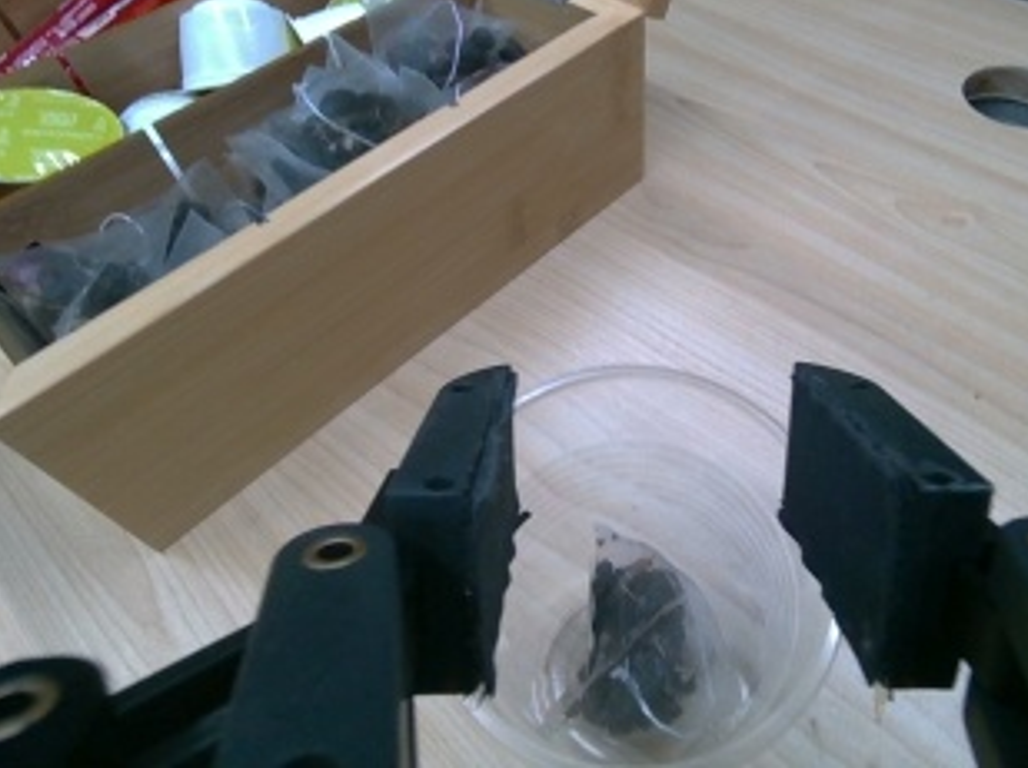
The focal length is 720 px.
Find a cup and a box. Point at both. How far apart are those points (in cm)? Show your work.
Cup: pixel (237, 38), depth ~ 26.5 cm
Box: pixel (158, 407), depth ~ 19.3 cm
Gap in the image plane ~ 13.4 cm
Depth gap = 26.5 - 19.3 = 7.2 cm
Distance = sqrt(gap in the image plane**2 + depth gap**2) = sqrt(13.4**2 + 7.2**2) = 15.2 cm
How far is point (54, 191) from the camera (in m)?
0.216
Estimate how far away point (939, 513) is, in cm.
7.1
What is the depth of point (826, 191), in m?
0.303
